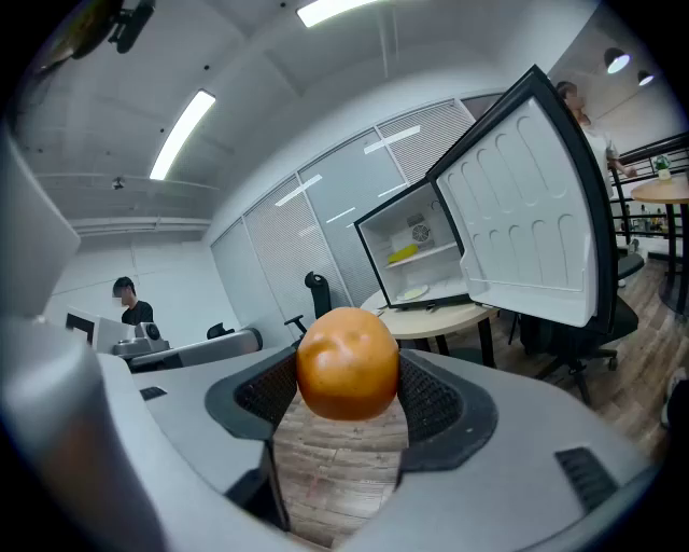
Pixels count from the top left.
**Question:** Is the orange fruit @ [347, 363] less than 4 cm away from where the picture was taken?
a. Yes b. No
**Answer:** b.

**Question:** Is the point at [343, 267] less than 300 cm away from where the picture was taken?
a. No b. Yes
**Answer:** b.

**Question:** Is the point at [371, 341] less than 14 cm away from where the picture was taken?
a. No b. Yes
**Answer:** b.

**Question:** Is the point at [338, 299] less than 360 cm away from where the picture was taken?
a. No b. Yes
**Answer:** b.

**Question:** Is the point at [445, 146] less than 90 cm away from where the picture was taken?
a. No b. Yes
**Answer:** a.

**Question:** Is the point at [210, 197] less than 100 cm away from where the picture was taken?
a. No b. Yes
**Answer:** a.

